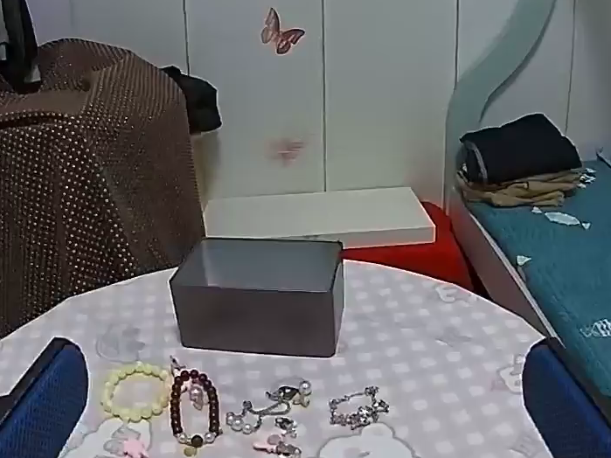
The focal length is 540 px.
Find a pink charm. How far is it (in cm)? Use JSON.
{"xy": [135, 452], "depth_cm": 34.5}
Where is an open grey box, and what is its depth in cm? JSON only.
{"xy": [257, 304], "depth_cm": 44.4}
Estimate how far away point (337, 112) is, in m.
1.593
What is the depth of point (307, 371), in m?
0.440
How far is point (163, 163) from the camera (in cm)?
110.5
